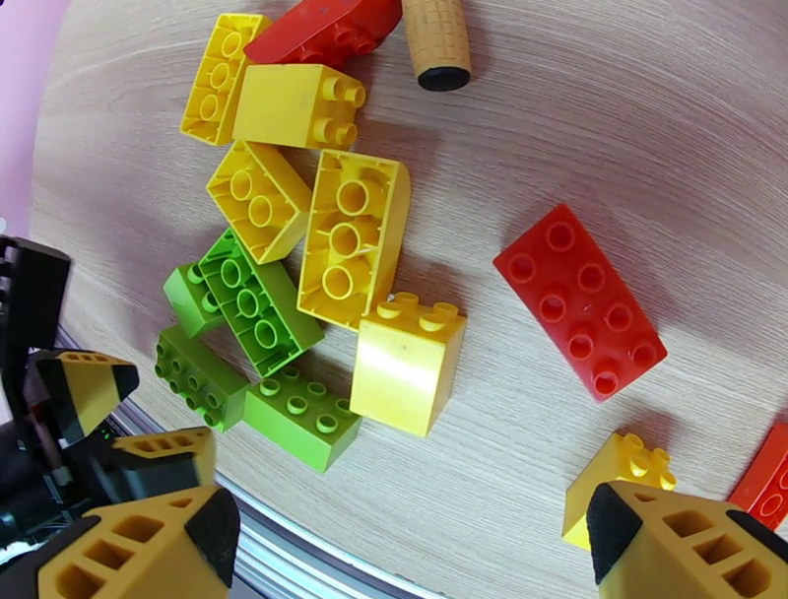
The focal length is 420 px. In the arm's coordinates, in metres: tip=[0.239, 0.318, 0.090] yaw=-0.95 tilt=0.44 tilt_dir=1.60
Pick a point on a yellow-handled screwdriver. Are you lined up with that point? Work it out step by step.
Yellow-handled screwdriver: at (436, 32)
Where the gripper would land: (487, 385)
Offset right in the picture ~ -0.013 m
Offset up in the picture ~ 0.133 m
Picture right, in the arm's axes = (cos(yaw), sin(yaw)) = (cos(-0.95), sin(-0.95)) = (0.582, -0.813)
Picture up, in the arm's axes = (-sin(yaw), cos(yaw)) = (0.813, 0.582)
Move = offset right * picture right + offset up * picture up = -0.013 * (0.582, -0.813) + 0.133 * (0.813, 0.582) = (0.101, 0.088) m
New position = tip + move = (0.239, 0.318) + (0.101, 0.088) = (0.340, 0.406) m
Distance to move = sqrt(0.101**2 + 0.088**2) = 0.134 m
Lined up (within 0.02 m)? 0.134 >= 0.02, so no
